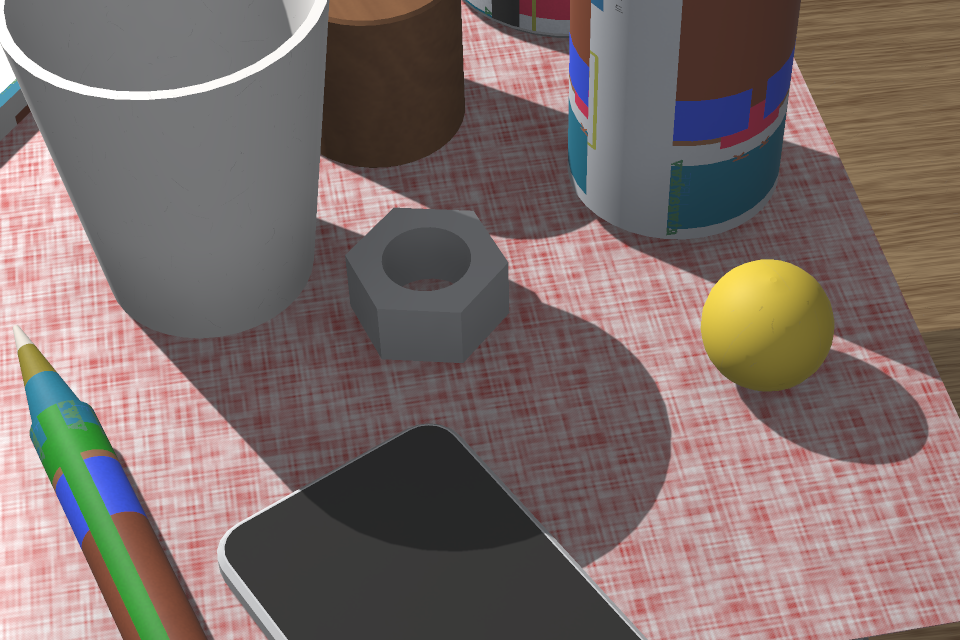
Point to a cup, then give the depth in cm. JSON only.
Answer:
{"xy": [184, 160], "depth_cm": 45.9}

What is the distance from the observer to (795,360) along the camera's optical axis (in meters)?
0.481

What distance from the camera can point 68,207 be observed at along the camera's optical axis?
1.824ft

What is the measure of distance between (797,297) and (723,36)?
69mm

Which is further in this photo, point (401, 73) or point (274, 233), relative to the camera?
point (401, 73)

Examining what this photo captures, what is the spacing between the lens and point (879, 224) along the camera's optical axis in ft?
5.130

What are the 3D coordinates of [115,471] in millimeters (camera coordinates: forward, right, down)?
(470, -91, 38)

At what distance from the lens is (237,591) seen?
45.6 cm

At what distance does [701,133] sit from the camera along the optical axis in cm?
50.4

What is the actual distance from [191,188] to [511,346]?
0.332 ft

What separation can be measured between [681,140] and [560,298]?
0.057 metres

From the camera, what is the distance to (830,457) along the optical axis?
48.6 centimetres

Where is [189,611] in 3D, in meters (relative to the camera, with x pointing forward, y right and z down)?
(0.443, -0.068, 0.068)

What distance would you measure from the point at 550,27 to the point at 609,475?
0.570 ft

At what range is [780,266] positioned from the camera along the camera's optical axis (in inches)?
19.16

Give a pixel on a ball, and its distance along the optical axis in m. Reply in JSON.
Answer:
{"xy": [767, 325], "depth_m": 0.477}

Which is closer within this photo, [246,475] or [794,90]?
[246,475]

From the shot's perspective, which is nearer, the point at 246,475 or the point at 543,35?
the point at 246,475

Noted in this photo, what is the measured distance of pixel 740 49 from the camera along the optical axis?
0.485 metres
